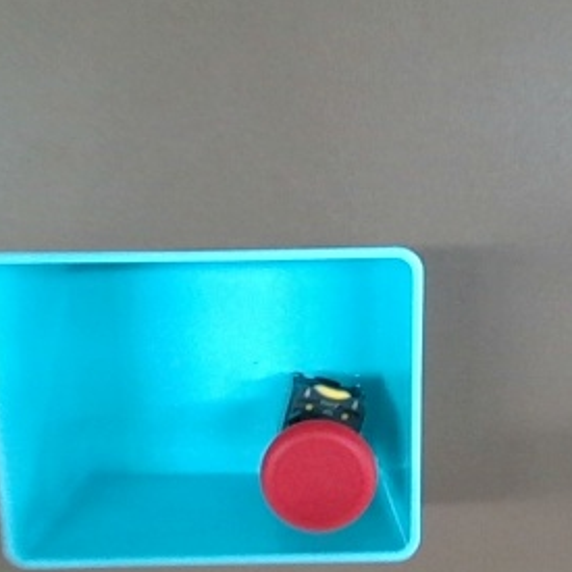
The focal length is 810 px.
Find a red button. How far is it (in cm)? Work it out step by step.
Location: (319, 469)
Edges: (261, 476), (375, 476)
Apparent size = 375 - 261 = 114 px
True size ≈ 3.7 cm
Distance = focal length · true size / apparent size = 810 · 3.7 / 114 = 26.3 cm
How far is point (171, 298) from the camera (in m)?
0.323
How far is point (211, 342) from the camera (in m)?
0.328
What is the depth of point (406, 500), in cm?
28.2
